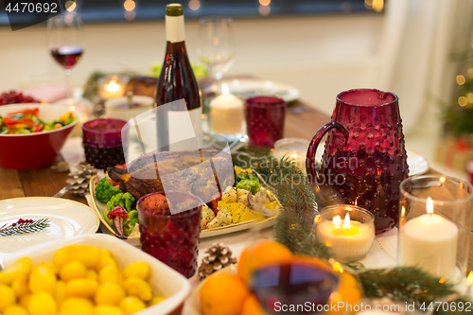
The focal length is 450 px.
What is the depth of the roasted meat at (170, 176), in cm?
72.7
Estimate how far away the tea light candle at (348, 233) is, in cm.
62.5
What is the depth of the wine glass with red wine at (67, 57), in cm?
132.7
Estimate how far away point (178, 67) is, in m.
1.012
